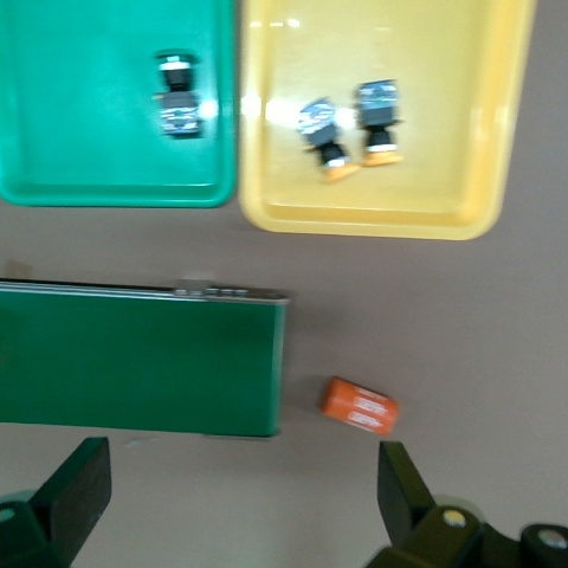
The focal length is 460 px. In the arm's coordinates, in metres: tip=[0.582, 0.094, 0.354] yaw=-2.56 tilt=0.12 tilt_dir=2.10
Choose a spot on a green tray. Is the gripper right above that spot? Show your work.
Green tray: at (69, 79)
Spot straight below the gripper: (267, 264)
Gap right in the picture ≈ -0.198 m
Gap up in the picture ≈ 0.195 m
Picture right, in the arm's axes = (cos(yaw), sin(yaw)) = (cos(-2.56), sin(-2.56)) = (-0.836, -0.549)
Picture up, in the arm's axes = (-sin(yaw), cos(yaw)) = (0.549, -0.836)
Move = gap right × picture right + gap up × picture up = -0.198 × (-0.836, -0.549) + 0.195 × (0.549, -0.836) = (0.273, -0.054) m
Target = tip + move = (0.582, 0.094) + (0.273, -0.054) = (0.855, 0.040) m
Length of the move = √(0.273² + (-0.054)²) = 0.278 m
Lined up (within 0.02 m)? 0.278 ≥ 0.02, so no
